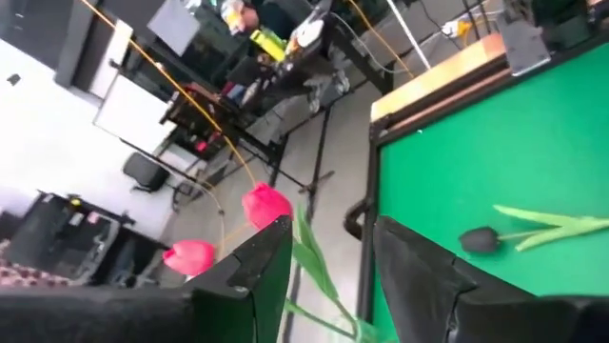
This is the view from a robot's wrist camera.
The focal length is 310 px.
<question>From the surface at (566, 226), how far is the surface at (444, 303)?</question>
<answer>Best guess: 0.40 m.</answer>
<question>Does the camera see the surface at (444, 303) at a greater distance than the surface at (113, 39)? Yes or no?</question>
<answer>No.</answer>
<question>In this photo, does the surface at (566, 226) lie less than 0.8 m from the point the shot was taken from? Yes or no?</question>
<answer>Yes.</answer>
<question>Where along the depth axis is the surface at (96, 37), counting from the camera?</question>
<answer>It's roughly 4.25 m from the lens.</answer>
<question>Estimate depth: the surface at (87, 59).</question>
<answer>Roughly 4.57 m.</answer>
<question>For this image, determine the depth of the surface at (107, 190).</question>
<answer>Estimated at 5.21 m.</answer>
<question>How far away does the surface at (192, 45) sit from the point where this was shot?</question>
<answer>Looks like 3.87 m.</answer>
